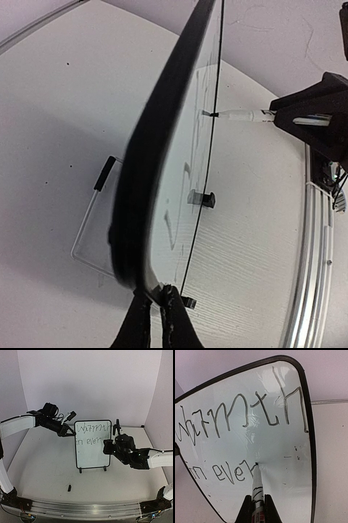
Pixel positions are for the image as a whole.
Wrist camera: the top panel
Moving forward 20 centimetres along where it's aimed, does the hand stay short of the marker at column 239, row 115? No.
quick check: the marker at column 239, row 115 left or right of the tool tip Right.
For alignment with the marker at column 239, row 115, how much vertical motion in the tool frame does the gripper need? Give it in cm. Up: 5 centimetres.
